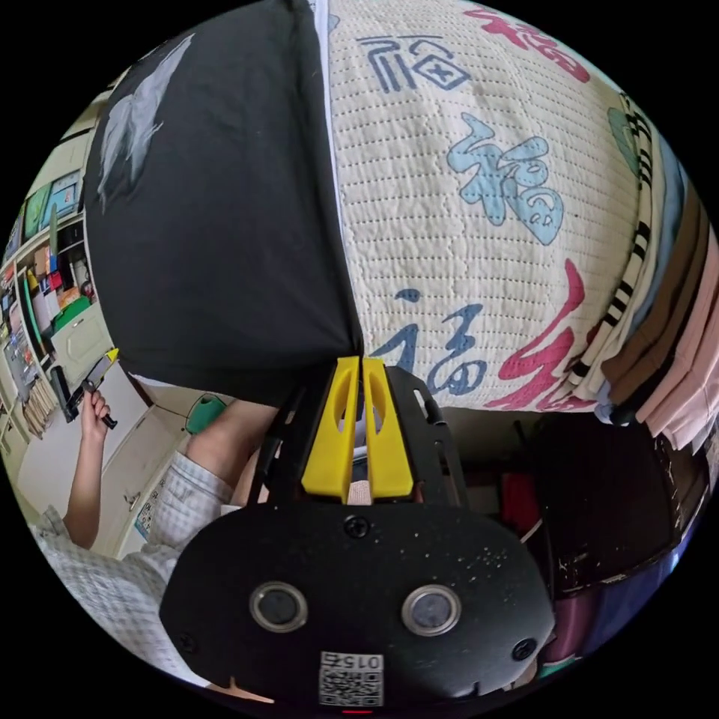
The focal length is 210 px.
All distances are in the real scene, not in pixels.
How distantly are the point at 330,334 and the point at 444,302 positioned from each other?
0.354 feet

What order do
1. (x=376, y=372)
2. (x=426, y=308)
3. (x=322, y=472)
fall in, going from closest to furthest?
(x=322, y=472) → (x=376, y=372) → (x=426, y=308)

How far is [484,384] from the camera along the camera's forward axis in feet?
0.676

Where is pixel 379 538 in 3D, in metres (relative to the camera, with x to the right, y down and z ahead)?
(0.004, 0.042, 0.042)

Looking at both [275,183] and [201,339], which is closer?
[275,183]

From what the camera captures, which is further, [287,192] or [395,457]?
[287,192]

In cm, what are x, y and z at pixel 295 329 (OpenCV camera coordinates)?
(-6.5, -3.6, 19.8)

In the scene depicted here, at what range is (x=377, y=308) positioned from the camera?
0.188 m

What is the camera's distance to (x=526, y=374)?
18.6 cm

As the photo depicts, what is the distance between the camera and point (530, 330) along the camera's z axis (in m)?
0.156

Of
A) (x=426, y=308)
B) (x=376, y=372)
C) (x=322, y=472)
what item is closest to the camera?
(x=322, y=472)

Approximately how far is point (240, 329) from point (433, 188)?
21.8cm

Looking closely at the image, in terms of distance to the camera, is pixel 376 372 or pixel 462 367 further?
pixel 462 367

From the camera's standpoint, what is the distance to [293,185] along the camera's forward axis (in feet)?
0.373

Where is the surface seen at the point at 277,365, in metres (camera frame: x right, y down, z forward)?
(-0.095, -0.002, 0.225)

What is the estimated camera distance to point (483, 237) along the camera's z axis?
0.420 ft

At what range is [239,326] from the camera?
0.655ft

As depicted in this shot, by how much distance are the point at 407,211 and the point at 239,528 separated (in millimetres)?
197

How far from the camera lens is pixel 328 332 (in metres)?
0.199

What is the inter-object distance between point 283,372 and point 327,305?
9.6 cm

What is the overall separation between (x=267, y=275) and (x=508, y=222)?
201 millimetres

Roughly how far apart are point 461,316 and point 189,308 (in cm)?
28.7

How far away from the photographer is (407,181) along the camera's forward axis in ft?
0.393
